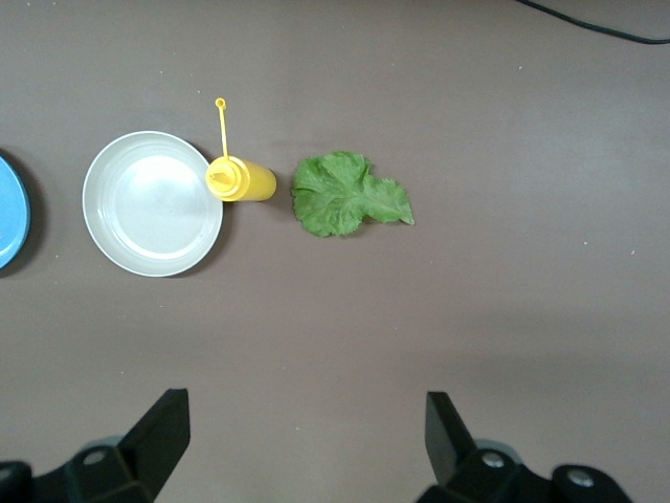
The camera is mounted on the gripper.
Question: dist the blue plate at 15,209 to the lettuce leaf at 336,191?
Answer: Around 46.1 centimeters, point to point.

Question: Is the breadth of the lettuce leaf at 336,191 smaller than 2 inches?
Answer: nope

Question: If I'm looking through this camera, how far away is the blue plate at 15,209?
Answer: Its depth is about 57.4 centimeters.

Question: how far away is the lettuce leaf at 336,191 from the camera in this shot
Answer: The camera is 55.0 centimeters from the lettuce leaf at 336,191.

